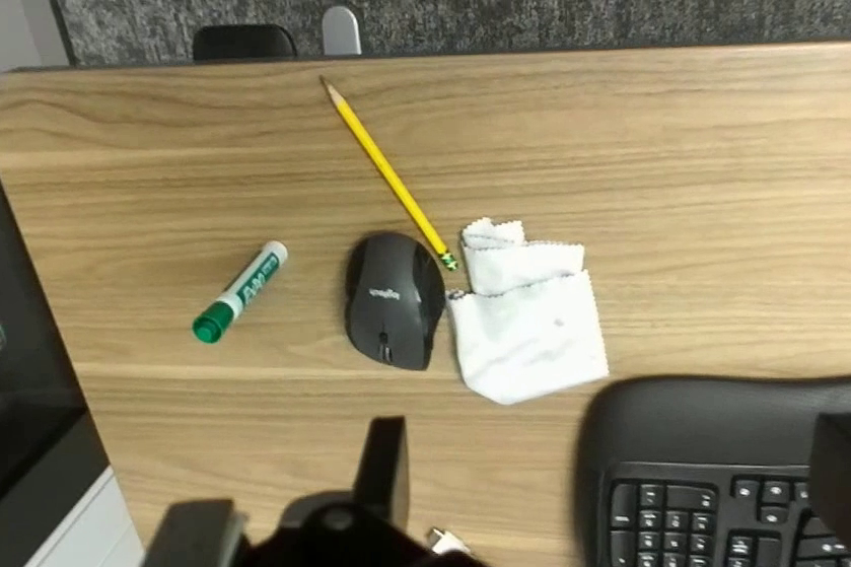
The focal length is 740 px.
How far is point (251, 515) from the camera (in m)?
0.67
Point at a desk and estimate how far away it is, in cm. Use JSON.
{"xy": [742, 224], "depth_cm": 46.9}
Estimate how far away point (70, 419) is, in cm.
120.7
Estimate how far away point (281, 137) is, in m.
0.48
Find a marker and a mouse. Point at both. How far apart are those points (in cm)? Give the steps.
Marker: at (240, 292), depth ~ 45.7 cm
Mouse: at (385, 304), depth ~ 49.0 cm
Difference in the image plane ~ 8.5 cm
Depth difference = 49.0 - 45.7 = 3.3 cm
Straight-line distance = sqrt(difference in the image plane**2 + depth difference**2) = sqrt(8.5**2 + 3.3**2) = 9.1 cm
